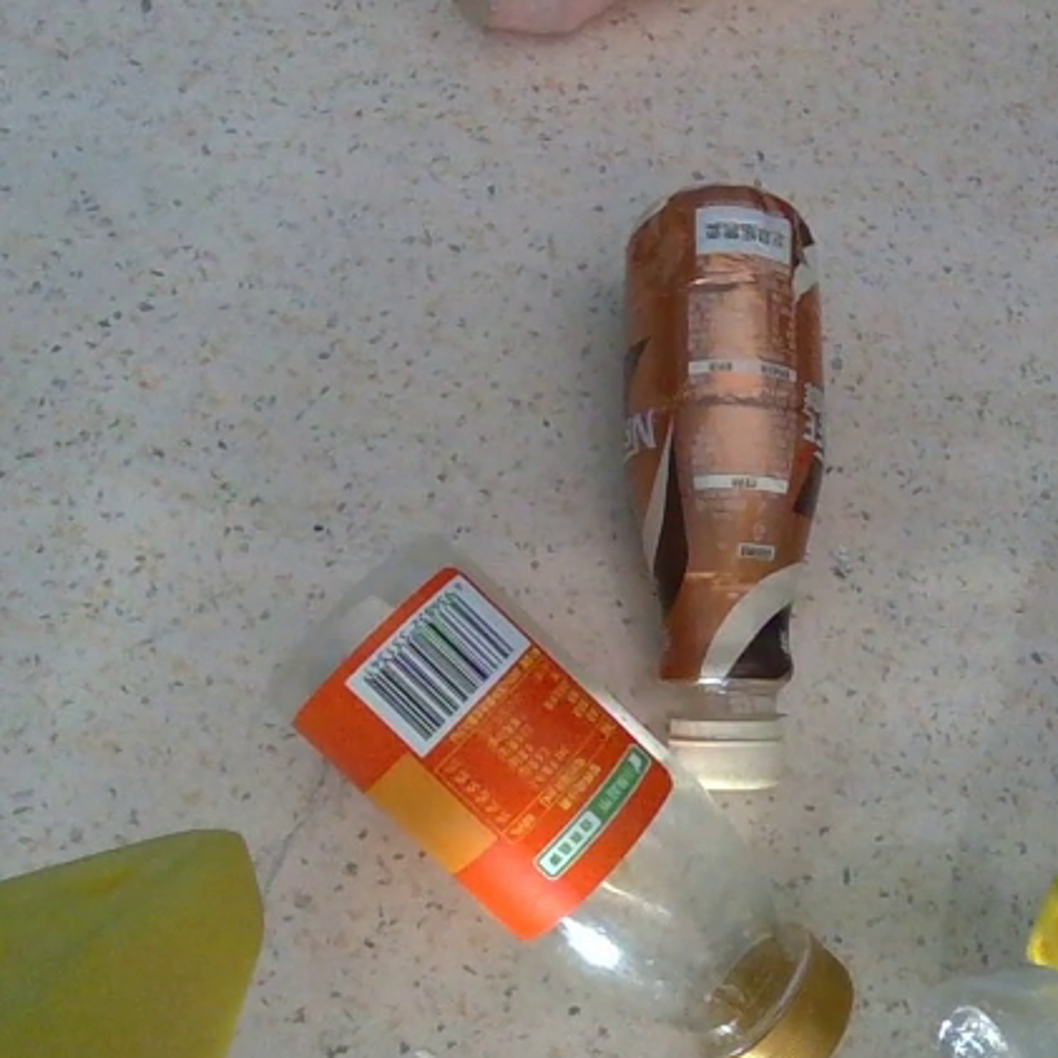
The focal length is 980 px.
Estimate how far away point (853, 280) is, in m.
0.347
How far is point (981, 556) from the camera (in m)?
0.327
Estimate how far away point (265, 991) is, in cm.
24.6
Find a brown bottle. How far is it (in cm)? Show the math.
Pixel: (722, 300)
Opposite edges: (725, 187), (725, 787)
Span in pixels = 787 − 187 = 600 px
Real span ≈ 16.3 cm
Depth = focal length × real span / span in pixels = 980 × 16.3 / 600 = 26.6 cm
